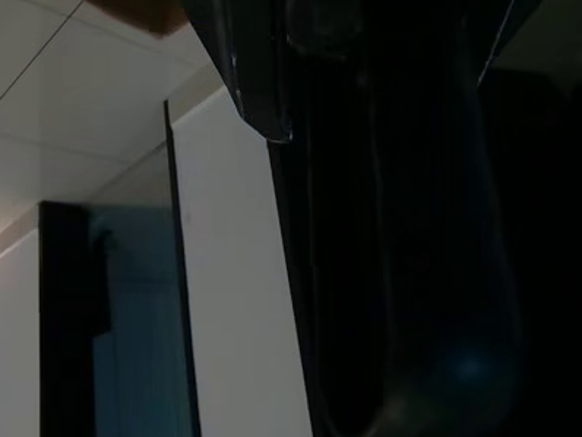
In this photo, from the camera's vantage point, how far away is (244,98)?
76mm

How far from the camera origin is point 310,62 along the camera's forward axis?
0.222ft

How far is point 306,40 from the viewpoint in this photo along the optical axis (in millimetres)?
66

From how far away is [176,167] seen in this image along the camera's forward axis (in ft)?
3.751

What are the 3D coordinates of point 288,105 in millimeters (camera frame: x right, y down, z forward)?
(0, -15, 76)

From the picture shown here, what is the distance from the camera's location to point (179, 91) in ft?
3.860

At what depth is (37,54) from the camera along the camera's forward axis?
3.365 ft

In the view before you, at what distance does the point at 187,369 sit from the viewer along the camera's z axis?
3.394 feet

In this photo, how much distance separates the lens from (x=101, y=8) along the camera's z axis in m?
0.754

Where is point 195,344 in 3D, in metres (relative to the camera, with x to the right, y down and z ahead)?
(-0.167, 0.222, 1.028)

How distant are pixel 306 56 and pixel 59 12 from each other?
100.9 centimetres

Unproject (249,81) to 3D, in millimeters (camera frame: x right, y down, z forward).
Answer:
(-5, -17, 72)

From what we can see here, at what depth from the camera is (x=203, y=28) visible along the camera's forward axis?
2.73 inches
